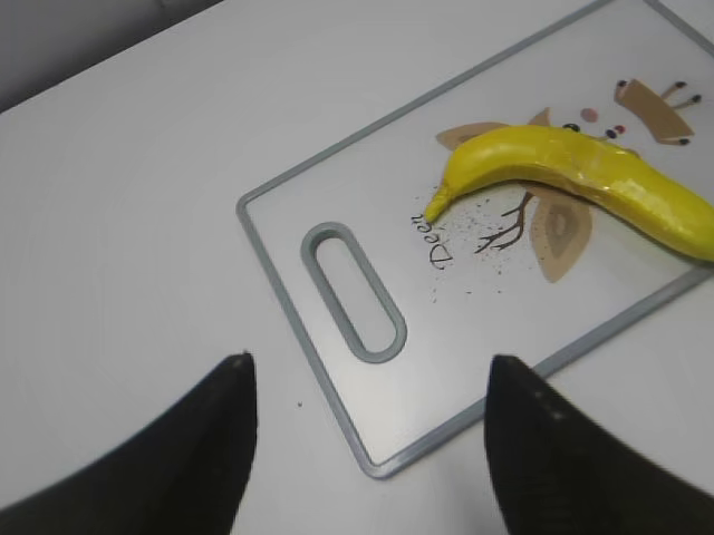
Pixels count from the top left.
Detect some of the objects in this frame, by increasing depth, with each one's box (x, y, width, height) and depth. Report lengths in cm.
1. yellow banana: [424, 126, 290, 135], 34.4 cm
2. white cutting board: [248, 0, 466, 464], 35.5 cm

